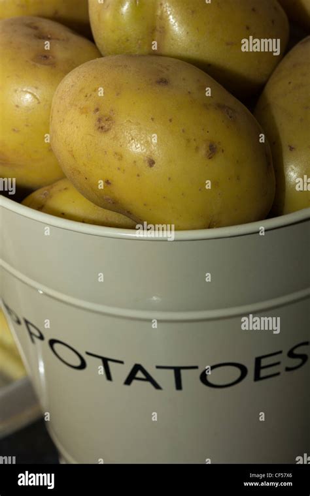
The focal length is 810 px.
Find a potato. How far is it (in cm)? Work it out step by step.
Pixel: (160, 143)
Opposite edges: (54, 96), (272, 194)
Size in the image = √((272 − 54)² + (194 − 96)²) = 239 px
True size ≈ 10.2 cm
Depth = focal length × true size ÷ size in the image = 810 × 10.2 ÷ 239 = 34.6 cm
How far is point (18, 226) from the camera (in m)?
0.367
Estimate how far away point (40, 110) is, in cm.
38.9
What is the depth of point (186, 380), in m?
0.384
